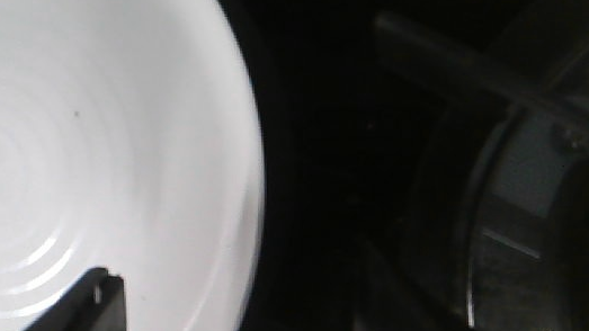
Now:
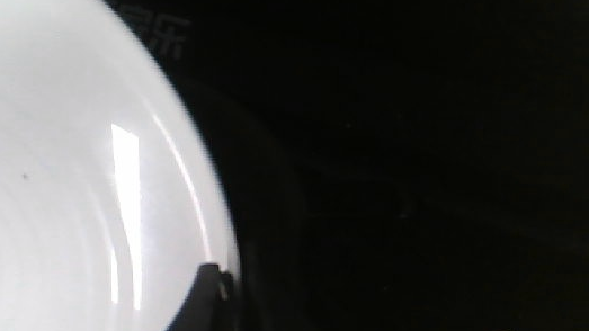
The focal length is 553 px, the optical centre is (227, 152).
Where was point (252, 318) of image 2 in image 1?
on the gripper
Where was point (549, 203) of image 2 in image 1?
out of view
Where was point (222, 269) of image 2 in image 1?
on the gripper
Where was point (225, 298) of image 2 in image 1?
on the gripper
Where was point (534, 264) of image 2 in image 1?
out of view
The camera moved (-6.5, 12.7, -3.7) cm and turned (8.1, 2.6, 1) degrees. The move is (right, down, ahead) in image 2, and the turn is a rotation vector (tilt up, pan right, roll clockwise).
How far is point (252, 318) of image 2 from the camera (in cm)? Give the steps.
Match in image 1: it moves with the camera, so can't triangulate
Estimated depth ≈ 9.0 cm
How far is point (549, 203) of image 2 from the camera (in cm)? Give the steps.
Match in image 1: out of view, so can't triangulate
Estimated depth ≈ 16.8 cm
